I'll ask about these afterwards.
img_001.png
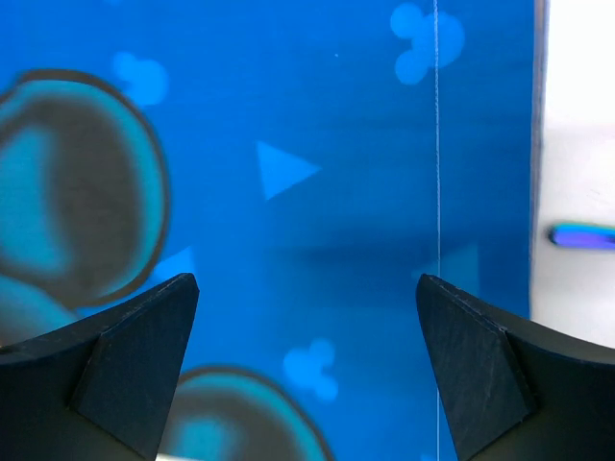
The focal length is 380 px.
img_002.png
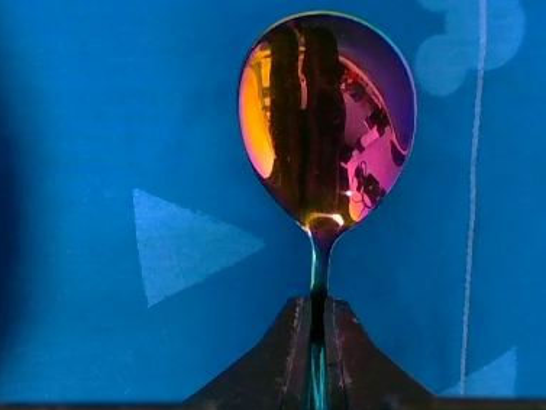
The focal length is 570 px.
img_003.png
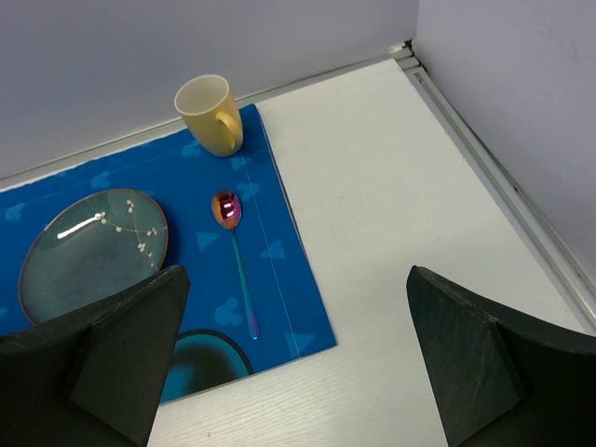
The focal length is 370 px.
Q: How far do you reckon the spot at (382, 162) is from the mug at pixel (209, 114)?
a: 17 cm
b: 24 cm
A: b
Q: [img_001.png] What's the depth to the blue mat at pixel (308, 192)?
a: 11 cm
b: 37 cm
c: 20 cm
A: c
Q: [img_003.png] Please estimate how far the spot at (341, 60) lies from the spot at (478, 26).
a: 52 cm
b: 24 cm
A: b
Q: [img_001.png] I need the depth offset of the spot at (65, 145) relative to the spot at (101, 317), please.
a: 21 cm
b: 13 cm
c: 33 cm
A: b
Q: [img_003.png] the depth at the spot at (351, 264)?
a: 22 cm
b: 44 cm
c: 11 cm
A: b
